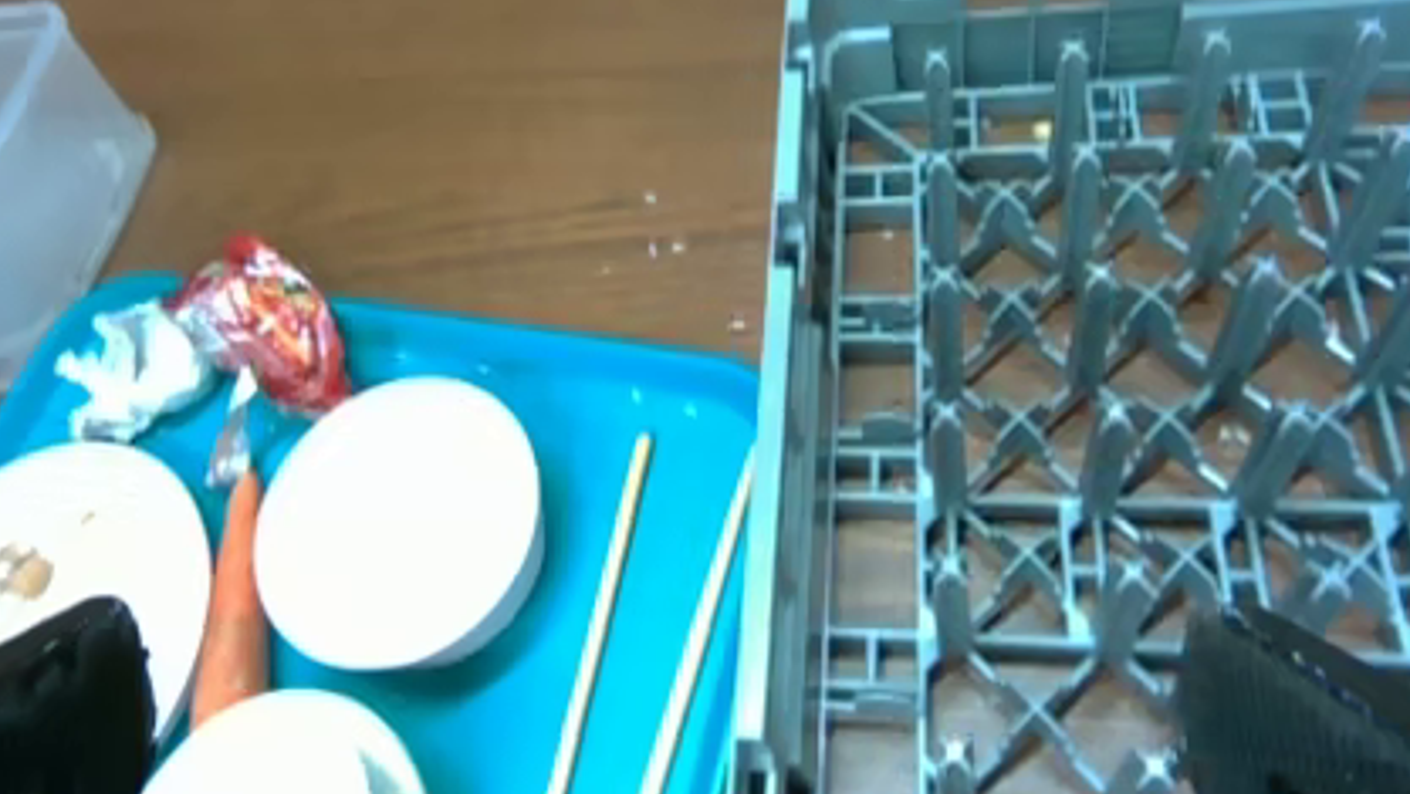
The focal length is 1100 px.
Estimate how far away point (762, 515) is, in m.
0.34
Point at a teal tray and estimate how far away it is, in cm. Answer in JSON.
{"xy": [596, 393], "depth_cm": 49.8}
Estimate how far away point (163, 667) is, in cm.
45.8
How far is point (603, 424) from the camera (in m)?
0.49
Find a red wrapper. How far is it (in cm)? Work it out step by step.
Location: (251, 309)
Edge pixels: (235, 369), (316, 288)
Size in pixels = sqrt((316 - 235)^2 + (369 - 288)^2) = 115 px
True size ≈ 5.5 cm
Depth = focal length * true size / size in pixels = 1100 * 5.5 / 115 = 52.6 cm
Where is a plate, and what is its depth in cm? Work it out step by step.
Location: (400, 505)
Edge pixels: (398, 383), (398, 667)
Size in pixels = 667 - 383 = 284 px
True size ≈ 11.6 cm
Depth = focal length * true size / size in pixels = 1100 * 11.6 / 284 = 44.9 cm
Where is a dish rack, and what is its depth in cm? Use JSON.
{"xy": [1266, 282], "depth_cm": 36.0}
